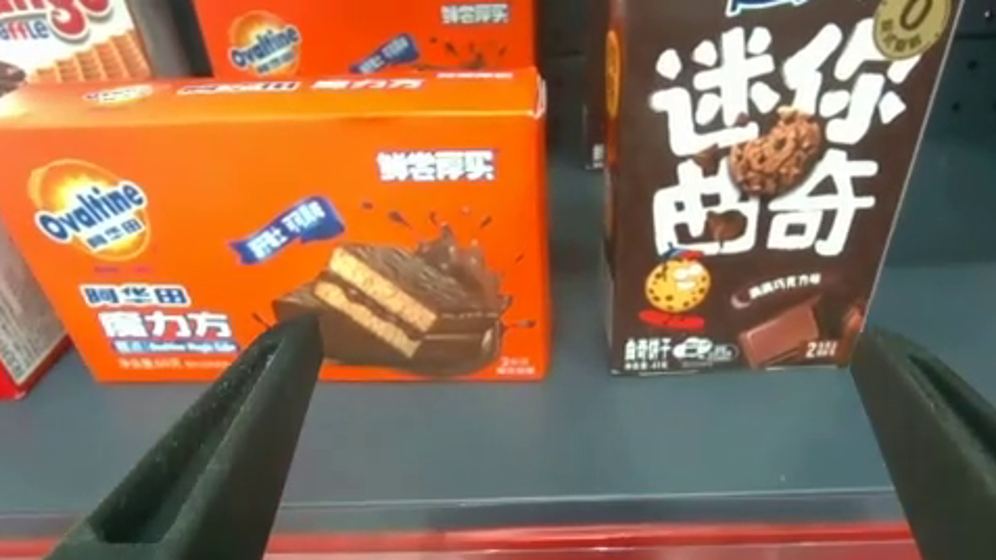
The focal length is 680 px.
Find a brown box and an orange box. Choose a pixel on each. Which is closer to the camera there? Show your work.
Brown box: at (771, 90), depth ≈ 18.7 cm
Orange box: at (220, 207), depth ≈ 21.0 cm
Comparison: 18.7 < 21.0
Closer: brown box
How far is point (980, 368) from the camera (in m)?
0.25
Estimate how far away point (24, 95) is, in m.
0.21
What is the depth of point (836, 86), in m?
0.19
